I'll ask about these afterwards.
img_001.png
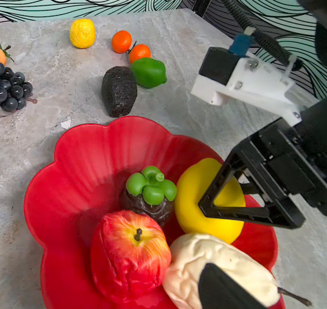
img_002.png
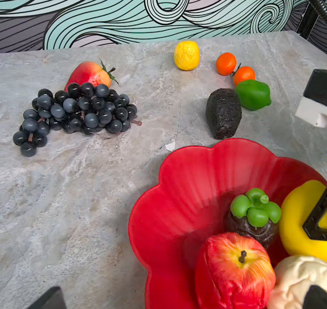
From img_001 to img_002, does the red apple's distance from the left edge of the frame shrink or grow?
grow
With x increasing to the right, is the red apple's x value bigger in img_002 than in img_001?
yes
